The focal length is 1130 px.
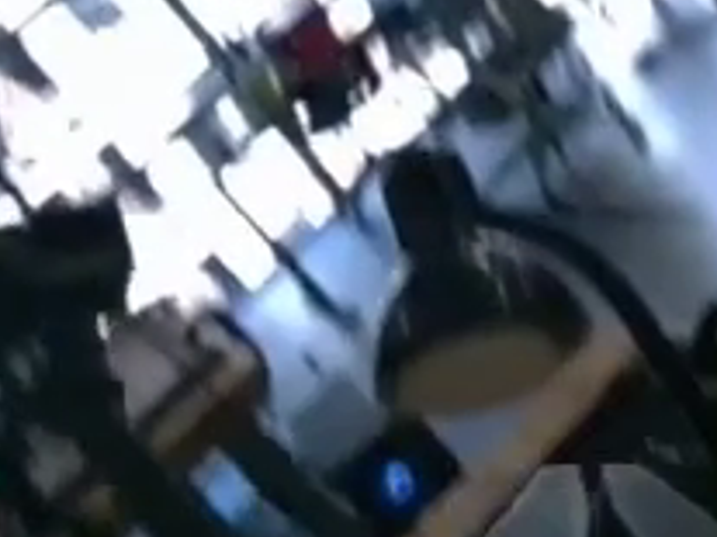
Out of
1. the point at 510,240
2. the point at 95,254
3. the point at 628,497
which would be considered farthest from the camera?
the point at 510,240

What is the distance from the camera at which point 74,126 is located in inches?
170.29

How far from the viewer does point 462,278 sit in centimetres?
60.6

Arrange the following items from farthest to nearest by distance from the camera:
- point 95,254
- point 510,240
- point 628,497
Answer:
point 510,240 > point 95,254 > point 628,497

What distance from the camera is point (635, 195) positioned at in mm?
3604

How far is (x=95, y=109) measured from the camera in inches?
170.36

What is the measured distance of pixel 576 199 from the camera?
3935 mm

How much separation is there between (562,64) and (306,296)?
1.38 m

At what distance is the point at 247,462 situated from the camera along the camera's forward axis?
1.82 meters

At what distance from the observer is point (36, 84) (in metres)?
4.30

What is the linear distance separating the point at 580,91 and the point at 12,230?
13.723 ft

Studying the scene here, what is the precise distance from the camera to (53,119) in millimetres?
4317

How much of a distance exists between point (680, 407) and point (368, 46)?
3821mm

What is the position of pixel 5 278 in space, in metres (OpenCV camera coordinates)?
(-0.153, 0.005, 0.522)

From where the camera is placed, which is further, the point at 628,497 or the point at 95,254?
the point at 95,254

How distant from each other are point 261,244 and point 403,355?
12.535 ft

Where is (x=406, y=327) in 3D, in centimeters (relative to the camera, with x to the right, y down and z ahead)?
(2.8, 3.2, 60.8)

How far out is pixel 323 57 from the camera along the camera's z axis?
14.525 feet

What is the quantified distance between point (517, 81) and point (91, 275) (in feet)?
13.49

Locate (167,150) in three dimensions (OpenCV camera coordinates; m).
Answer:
(-0.690, -0.432, 4.365)
